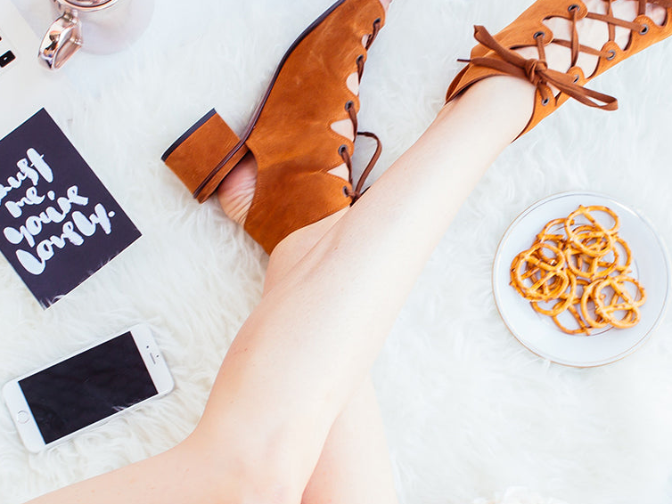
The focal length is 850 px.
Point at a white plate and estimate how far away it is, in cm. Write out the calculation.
Pixel: (544, 325)
Endpoints: (498, 301), (667, 265)
Size in pixels = sqrt((667 - 498)**2 + (301 - 265)**2) = 173 px
Actual size ~ 15.2 cm
Distance = focal length * actual size / size in pixels = 850 * 15.2 / 173 = 74.7 cm
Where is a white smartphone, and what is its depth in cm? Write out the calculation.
Pixel: (88, 388)
Endpoints: (13, 421), (160, 355)
Size in pixels = sqrt((160 - 13)**2 + (421 - 355)**2) = 161 px
Actual size ~ 13.6 cm
Distance = focal length * actual size / size in pixels = 850 * 13.6 / 161 = 71.8 cm
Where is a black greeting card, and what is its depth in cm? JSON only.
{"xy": [45, 208], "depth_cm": 70.6}
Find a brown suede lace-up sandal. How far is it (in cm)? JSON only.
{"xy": [294, 125], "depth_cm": 75.3}
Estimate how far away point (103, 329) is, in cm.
72.8
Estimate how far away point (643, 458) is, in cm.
73.4
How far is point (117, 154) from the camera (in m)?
0.735
